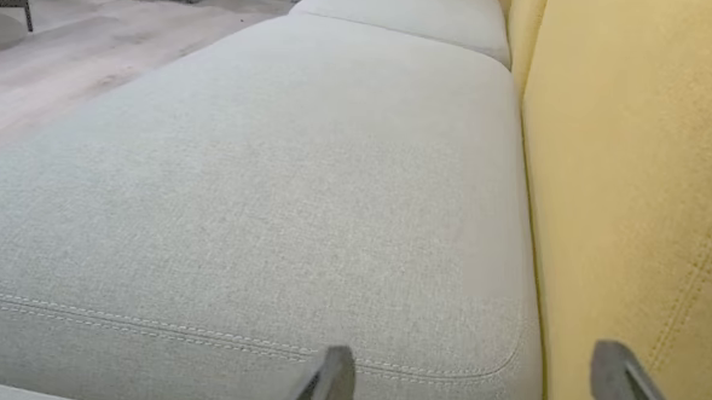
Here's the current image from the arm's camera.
* **the point at (476,399) depth from viewpoint (cm):** 42.3
* **shallower of the point at (536,145) and the point at (476,334):** point at (476,334)
* **further back: the point at (241,309) or the point at (266,117):** point at (266,117)
